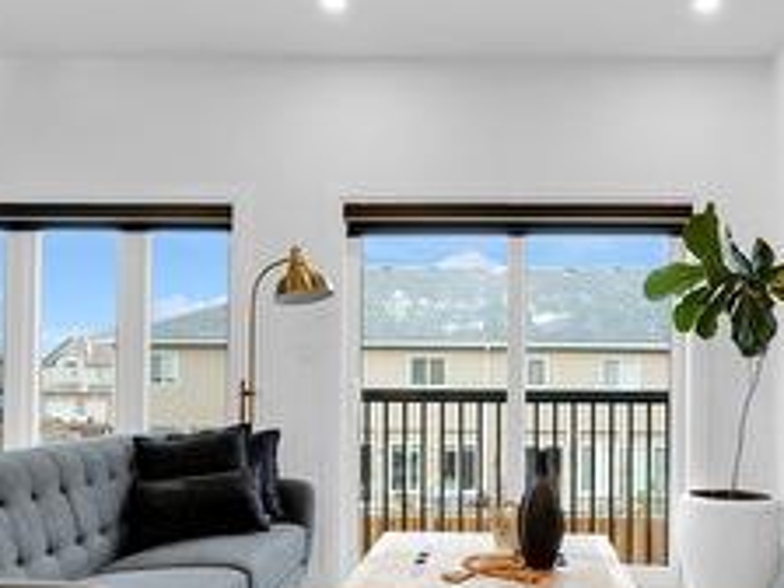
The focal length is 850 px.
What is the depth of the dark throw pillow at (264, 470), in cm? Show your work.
Opposite edges: (271, 428), (270, 521)
True size ≈ 40.5 cm
Size in pixels = sqrt((271 - 270)^2 + (521 - 428)^2) = 93 px
Distance from the camera = focal length * true size / size in pixels = 850 * 40.5 / 93 = 370.2 cm
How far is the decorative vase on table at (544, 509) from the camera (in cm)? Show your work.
Opposite edges: (541, 448), (541, 571)
True size ≈ 38.9 cm
Size in pixels = 571 - 448 = 123 px
Distance from the camera = focal length * true size / size in pixels = 850 * 38.9 / 123 = 268.8 cm
